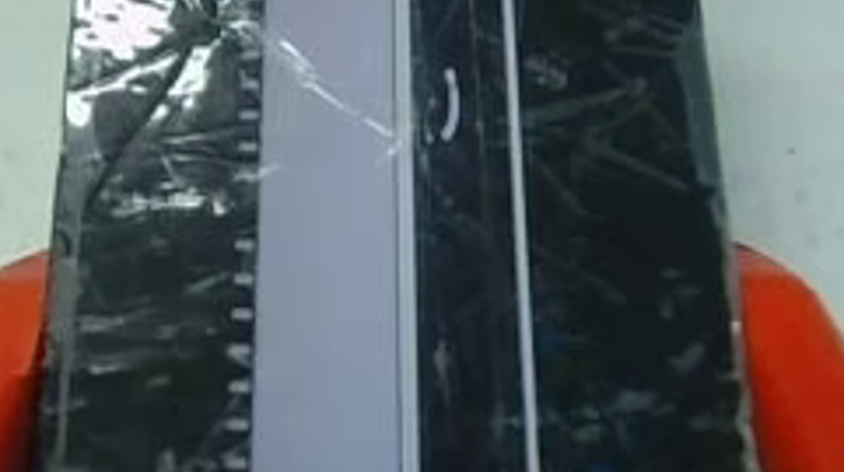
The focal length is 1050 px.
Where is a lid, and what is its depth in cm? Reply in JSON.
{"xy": [386, 78], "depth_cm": 10.4}
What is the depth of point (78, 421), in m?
0.093
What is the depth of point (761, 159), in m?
0.148
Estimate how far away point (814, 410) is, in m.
0.092
